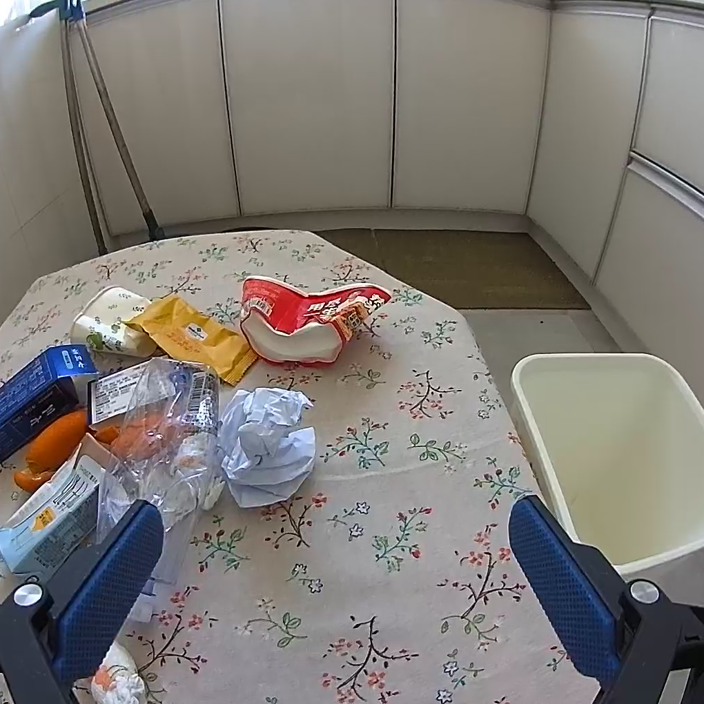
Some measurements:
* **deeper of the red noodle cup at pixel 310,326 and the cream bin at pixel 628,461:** cream bin
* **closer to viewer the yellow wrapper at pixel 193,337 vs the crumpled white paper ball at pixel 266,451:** crumpled white paper ball
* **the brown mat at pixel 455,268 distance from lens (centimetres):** 101.2
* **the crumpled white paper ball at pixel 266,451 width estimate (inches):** 2.6
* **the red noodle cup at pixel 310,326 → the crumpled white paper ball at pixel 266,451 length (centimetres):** 12.9
